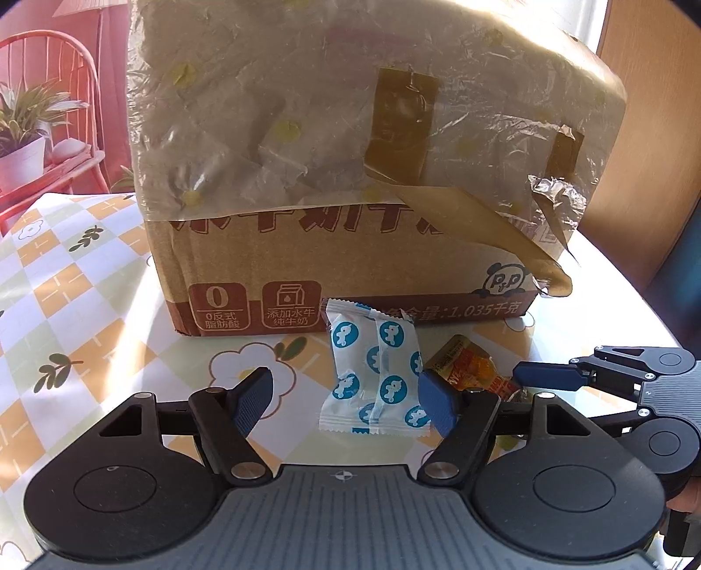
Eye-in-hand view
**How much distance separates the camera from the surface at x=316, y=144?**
5.1 in

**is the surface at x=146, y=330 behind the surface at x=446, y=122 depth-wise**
yes

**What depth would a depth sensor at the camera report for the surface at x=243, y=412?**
4.1 in

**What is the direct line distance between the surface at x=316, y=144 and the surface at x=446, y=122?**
2.4 in

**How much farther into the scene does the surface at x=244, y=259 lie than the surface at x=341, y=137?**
1.6 in

